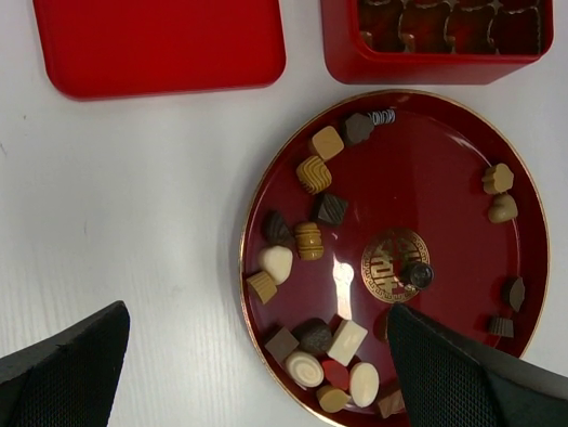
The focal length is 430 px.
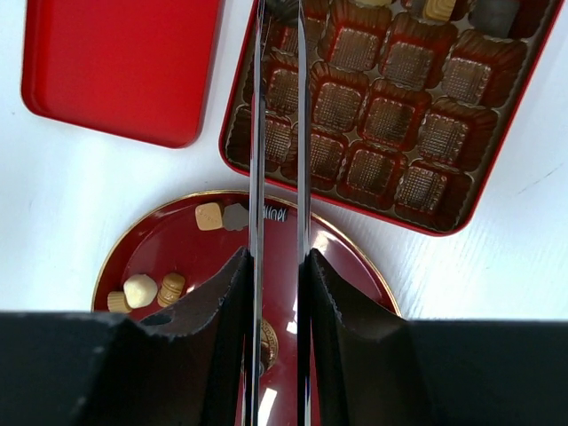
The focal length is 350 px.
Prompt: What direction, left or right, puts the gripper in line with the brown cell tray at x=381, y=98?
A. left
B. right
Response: B

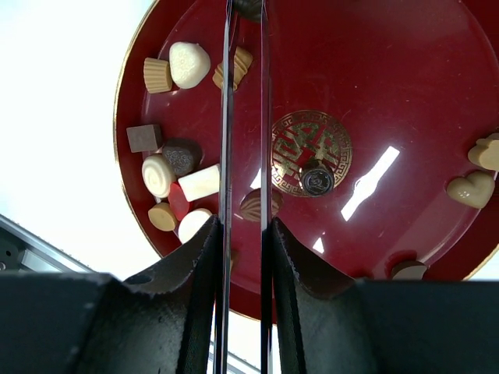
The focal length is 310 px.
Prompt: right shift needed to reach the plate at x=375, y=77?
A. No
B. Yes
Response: B

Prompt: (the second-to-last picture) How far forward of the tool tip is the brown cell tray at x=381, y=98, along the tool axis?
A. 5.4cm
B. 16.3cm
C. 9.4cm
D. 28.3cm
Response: B

